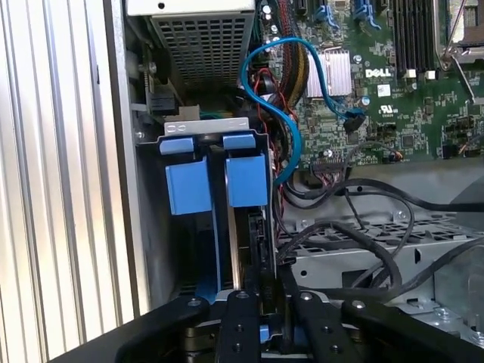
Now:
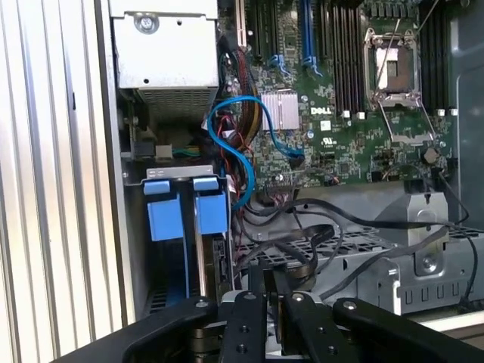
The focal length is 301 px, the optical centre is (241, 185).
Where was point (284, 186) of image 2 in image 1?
[334, 163]
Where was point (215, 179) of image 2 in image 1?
[251, 136]
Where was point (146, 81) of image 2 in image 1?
[161, 5]
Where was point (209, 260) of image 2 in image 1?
[244, 242]
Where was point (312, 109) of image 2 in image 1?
[367, 71]
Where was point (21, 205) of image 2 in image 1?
[43, 186]
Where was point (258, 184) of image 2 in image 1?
[302, 161]
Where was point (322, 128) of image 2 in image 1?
[380, 94]
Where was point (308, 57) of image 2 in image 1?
[363, 7]
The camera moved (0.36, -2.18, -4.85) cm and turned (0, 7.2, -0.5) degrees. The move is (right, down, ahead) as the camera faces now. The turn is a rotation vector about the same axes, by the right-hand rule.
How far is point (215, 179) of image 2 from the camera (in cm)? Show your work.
Same point in image 1: (251, 136)
Lens distortion: small
Without the rotation = (251, 136) rotated by (0, -7.2, 0.5) degrees = (214, 136)
Parallax in y = 136 - 179 = -43 px
Pixels from centre = 136 - 185 = -49 px
Depth = (focal length · move down - pixels from centre · move ahead) / parallax = (301 · (-2.18) - (-49) · (-4.85)) / (-43) = (-656.18 - 237.65) / (-43) = -893.83 / (-43) = 20.8 cm
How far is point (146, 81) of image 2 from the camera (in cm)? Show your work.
Same point in image 1: (161, 5)
Lens distortion: small
Without the rotation = (161, 5) rotated by (0, -7.2, 0.5) degrees = (121, -4)
Parallax in y = -4 - 81 = -85 px
Pixels from centre = -4 - 185 = -189 px
Depth = (focal length · move down - pixels from centre · move ahead) / parallax = (301 · (-2.18) - (-189) · (-4.85)) / (-85) = (-656.18 - 916.65) / (-85) = -1572.83 / (-85) = 18.5 cm
